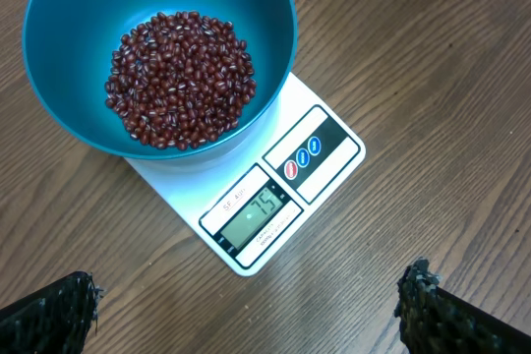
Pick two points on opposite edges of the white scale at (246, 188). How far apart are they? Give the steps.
Physical span ≈ 15.3 cm
Edge pixels: (185, 222), (314, 93)
Span in the image = √((314 - 185)² + (222 - 93)²) = 182 px
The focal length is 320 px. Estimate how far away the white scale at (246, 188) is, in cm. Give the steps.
Distance from the camera = focal length · physical span / span in the image = 320 · 15.3 / 182 = 26.9 cm
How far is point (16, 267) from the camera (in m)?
0.27
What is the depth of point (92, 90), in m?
0.24
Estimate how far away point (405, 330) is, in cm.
9.8
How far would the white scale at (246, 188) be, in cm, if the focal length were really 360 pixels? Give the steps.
Distance from the camera = focal length · physical span / span in the image = 360 · 15.3 / 182 = 30.3 cm
